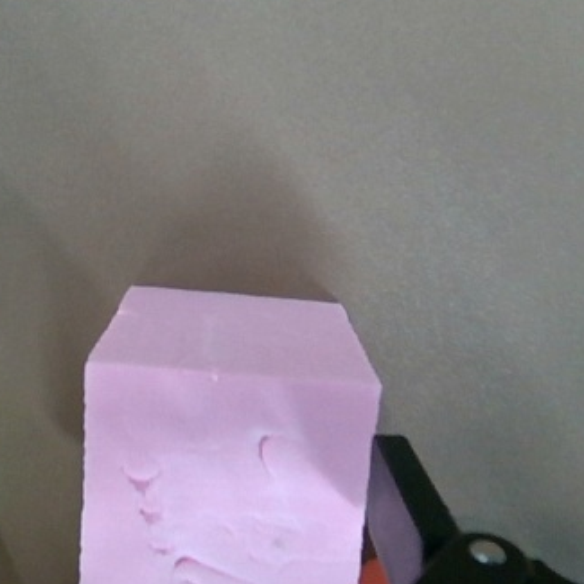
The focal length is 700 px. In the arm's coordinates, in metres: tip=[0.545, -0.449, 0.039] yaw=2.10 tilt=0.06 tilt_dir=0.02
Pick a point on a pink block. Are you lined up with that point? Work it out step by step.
Pink block: pixel (232, 414)
Where the gripper would land: (165, 474)
Offset right in the picture ≈ 0.016 m
Offset up in the picture ≈ 0.022 m
Picture right, in the arm's axes = (cos(yaw), sin(yaw)) = (cos(2.10), sin(2.10)) = (-0.505, 0.863)
Picture up, in the arm's axes = (-sin(yaw), cos(yaw)) = (-0.863, -0.505)
Move = offset right × picture right + offset up × picture up = 0.016 × (-0.505, 0.863) + 0.022 × (-0.863, -0.505) = (-0.027, 0.003) m
Target = tip + move = (0.545, -0.449) + (-0.027, 0.003) = (0.518, -0.446) m
Length of the move = √((-0.027)² + 0.003²) = 0.027 m
Lined up (within 0.02 m)? 0.027 ≥ 0.02, so no
